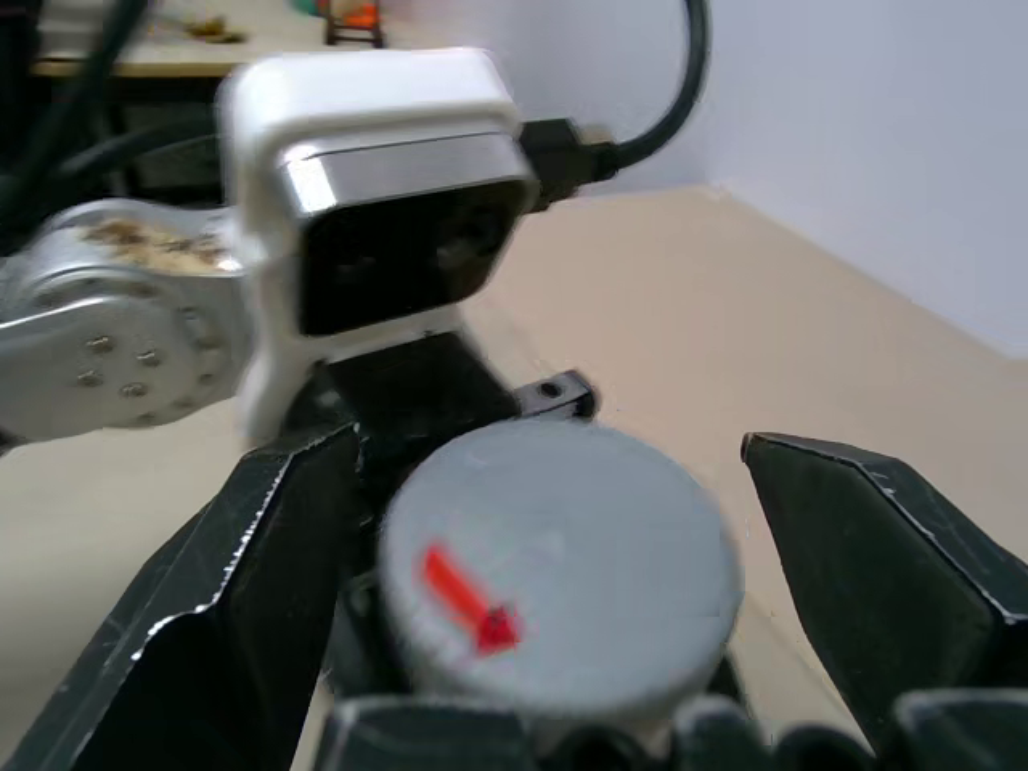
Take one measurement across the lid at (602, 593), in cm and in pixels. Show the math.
Real size: about 4.8 cm
Edge pixels: (386, 513), (728, 640)
Size in the image = sqrt((728 - 386)^2 + (640 - 513)^2) = 365 px
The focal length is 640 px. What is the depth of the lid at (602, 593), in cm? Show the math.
Depth = focal length * real size / size in the image = 640 * 4.8 / 365 = 8.4 cm
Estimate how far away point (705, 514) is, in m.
0.093
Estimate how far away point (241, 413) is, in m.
0.145
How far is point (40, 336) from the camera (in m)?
0.145
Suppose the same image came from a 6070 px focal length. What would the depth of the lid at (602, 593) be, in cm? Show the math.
Depth = focal length * real size / size in the image = 6070 * 4.8 / 365 = 79.8 cm
